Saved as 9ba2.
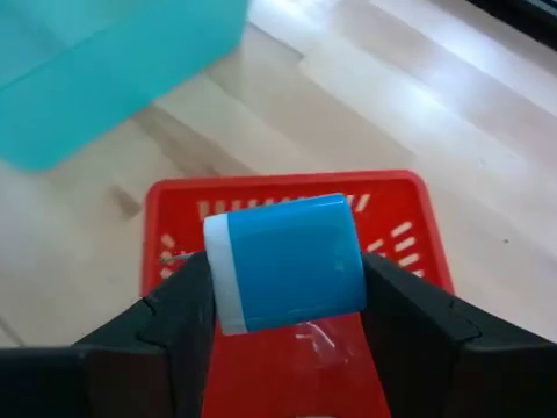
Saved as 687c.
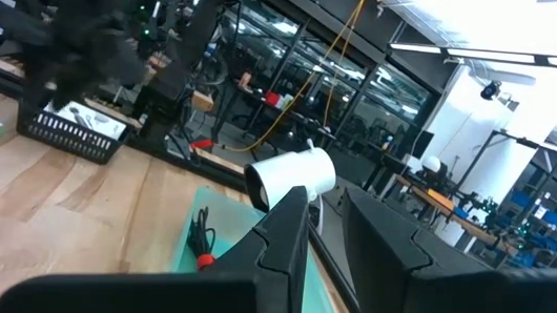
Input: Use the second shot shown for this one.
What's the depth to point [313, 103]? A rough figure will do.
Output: Point [313, 103] sits about 175 inches away.
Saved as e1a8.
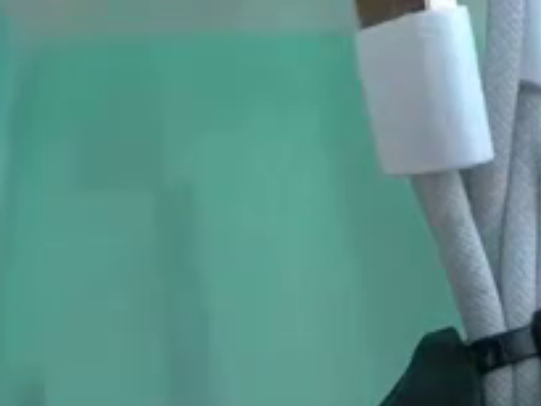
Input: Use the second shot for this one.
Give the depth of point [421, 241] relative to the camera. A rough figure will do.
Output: About 3 inches.
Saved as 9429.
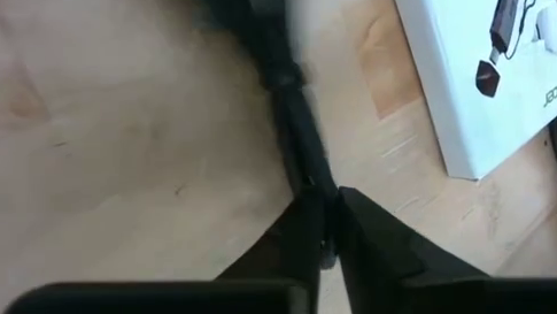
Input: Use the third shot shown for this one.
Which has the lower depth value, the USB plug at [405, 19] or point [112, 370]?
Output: The USB plug at [405, 19], by the look of it.
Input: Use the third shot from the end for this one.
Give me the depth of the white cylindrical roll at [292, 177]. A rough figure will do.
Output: Close to 24 inches.
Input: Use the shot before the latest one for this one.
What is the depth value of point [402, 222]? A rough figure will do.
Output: Point [402, 222] sits about 11 inches away.
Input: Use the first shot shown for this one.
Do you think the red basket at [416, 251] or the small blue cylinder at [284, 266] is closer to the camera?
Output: That's the small blue cylinder.
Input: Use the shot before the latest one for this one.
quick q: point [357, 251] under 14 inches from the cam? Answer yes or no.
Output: Yes.
